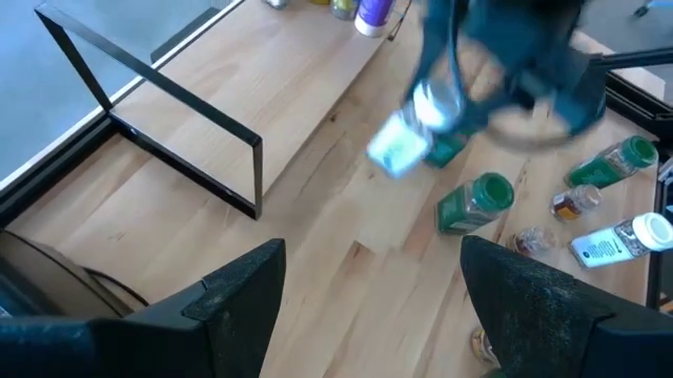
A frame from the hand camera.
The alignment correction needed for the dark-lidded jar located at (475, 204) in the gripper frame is 14.2 cm to the right and 8.6 cm down.
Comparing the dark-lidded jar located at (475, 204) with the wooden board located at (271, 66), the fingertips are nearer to the dark-lidded jar.
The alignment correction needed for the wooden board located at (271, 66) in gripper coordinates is 10.0 cm to the left and 5.8 cm up.
